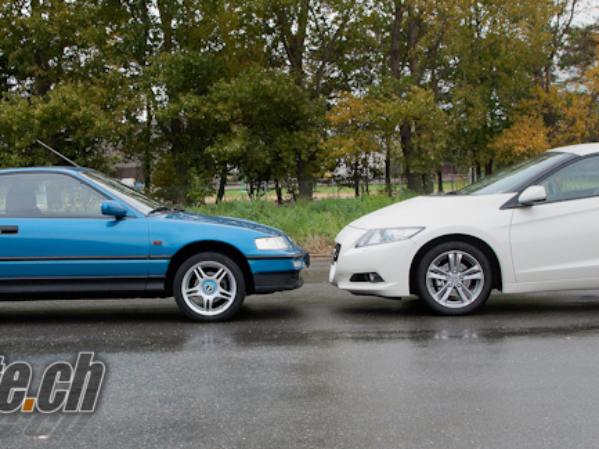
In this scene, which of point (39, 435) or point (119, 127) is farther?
point (119, 127)

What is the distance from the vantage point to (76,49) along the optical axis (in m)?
30.2

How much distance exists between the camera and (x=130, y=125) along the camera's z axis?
29618 millimetres

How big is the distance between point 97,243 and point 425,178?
79.7 feet

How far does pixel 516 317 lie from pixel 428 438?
344 centimetres

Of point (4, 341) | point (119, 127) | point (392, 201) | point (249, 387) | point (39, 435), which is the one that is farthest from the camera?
point (119, 127)

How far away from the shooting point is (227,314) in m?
6.87

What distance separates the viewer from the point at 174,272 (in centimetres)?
698

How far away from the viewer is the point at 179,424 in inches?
158

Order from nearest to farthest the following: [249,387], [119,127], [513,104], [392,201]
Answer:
1. [249,387]
2. [392,201]
3. [119,127]
4. [513,104]

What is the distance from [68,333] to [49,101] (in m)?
23.2

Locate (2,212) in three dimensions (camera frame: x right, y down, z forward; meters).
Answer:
(-2.81, -0.12, 6.99)

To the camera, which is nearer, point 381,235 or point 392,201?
point 381,235

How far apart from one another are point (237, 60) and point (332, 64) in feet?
16.1

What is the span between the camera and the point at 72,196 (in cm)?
705

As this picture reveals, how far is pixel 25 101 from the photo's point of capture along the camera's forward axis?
2732 cm

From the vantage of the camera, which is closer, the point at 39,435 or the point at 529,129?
the point at 39,435

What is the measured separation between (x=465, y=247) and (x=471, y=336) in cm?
104

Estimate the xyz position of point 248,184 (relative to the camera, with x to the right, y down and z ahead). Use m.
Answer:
(-1.48, -1.17, 21.26)

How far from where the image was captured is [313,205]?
18736 mm

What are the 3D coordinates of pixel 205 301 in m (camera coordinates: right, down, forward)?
(-0.88, 0.73, 6.87)

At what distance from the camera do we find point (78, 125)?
95.6 ft

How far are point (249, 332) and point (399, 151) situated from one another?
77.0 feet
